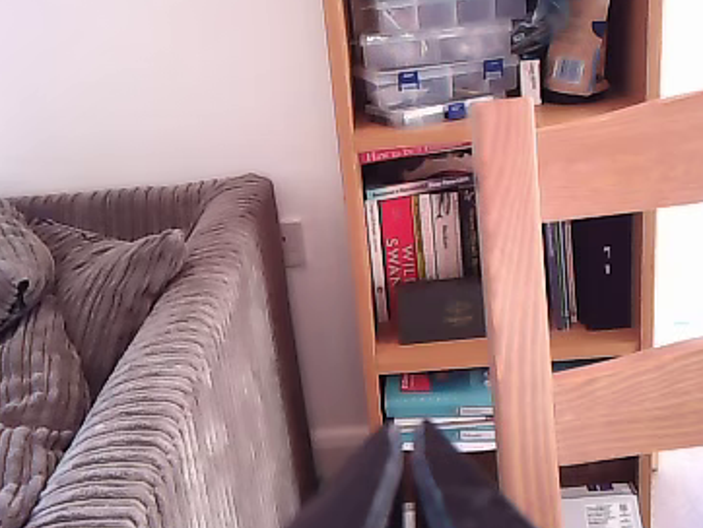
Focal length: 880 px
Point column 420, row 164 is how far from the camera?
Roughly 1.312 m.

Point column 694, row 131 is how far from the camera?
Roughly 0.386 m.

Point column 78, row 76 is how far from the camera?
Roughly 1.378 m.

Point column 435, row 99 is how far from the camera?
Roughly 1.198 m.

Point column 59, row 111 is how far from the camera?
Roughly 1.398 m.

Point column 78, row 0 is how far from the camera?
Roughly 1.336 m.

